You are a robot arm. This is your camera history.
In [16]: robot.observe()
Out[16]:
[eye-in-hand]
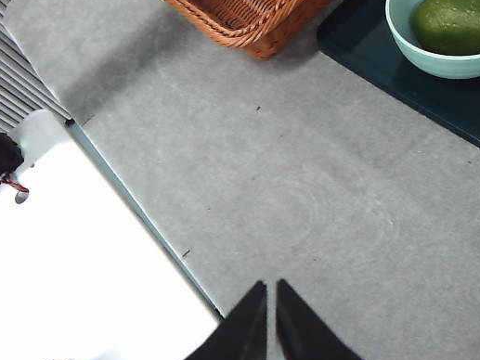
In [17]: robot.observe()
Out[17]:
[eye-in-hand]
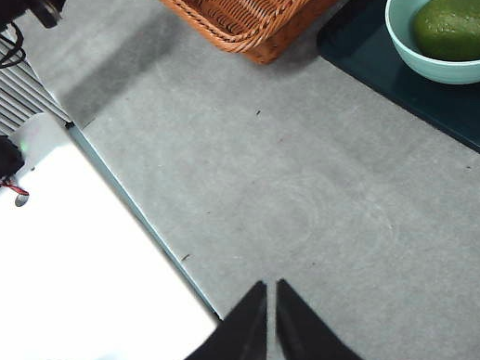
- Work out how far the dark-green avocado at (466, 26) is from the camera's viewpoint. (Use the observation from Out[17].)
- 31.5 cm
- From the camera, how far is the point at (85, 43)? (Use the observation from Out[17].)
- 58.0 cm
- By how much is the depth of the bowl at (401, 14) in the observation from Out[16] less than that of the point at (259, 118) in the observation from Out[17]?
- 6.4 cm
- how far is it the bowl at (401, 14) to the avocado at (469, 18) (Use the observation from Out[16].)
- 5.8 cm
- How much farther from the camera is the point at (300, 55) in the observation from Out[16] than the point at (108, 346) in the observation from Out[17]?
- 5.6 cm
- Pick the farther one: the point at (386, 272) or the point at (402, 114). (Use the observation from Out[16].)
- the point at (402, 114)
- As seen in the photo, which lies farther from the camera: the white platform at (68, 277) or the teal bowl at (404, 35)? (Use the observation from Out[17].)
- the white platform
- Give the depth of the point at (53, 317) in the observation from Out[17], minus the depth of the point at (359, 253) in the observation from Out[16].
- 8.6 cm
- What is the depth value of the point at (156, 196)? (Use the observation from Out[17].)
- 42.5 cm
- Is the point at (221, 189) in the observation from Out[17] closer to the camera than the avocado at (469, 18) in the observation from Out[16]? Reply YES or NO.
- NO
